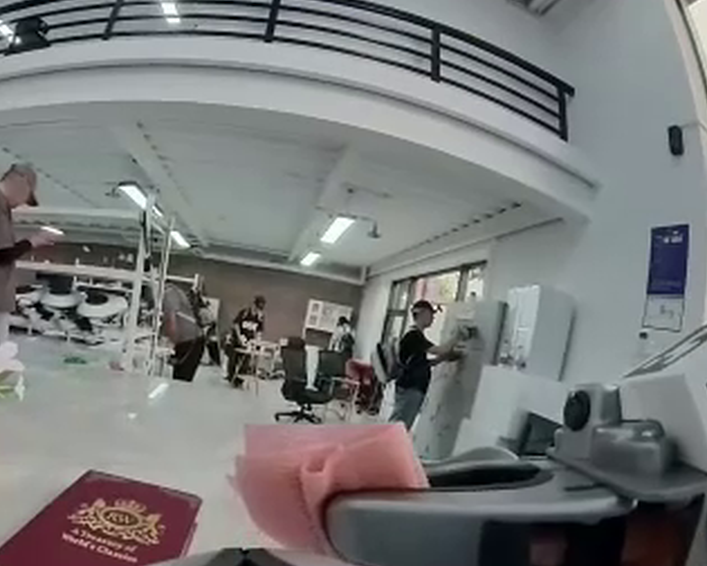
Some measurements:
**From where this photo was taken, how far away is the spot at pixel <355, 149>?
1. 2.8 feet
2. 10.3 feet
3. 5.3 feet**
2

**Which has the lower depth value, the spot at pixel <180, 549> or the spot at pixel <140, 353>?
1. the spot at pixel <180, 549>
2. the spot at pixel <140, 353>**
1

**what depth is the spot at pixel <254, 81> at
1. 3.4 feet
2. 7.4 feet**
2

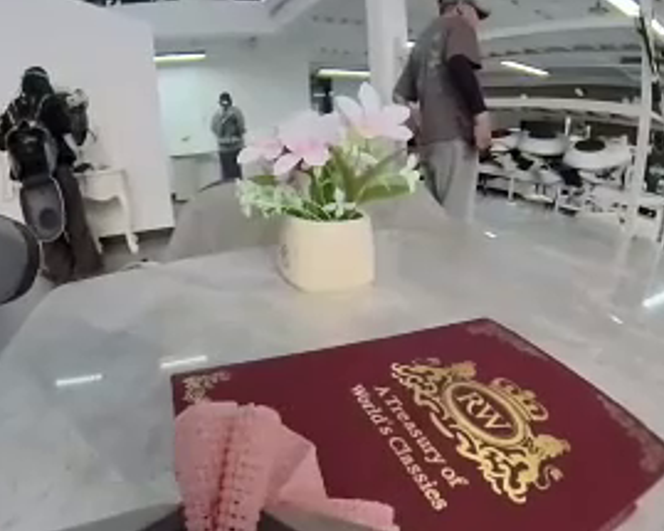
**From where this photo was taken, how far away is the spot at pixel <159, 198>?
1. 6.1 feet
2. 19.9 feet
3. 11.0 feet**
3

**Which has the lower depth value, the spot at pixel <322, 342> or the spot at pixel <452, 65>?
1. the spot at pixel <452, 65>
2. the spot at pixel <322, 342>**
2

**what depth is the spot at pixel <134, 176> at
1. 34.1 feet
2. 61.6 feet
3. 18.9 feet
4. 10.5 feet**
4

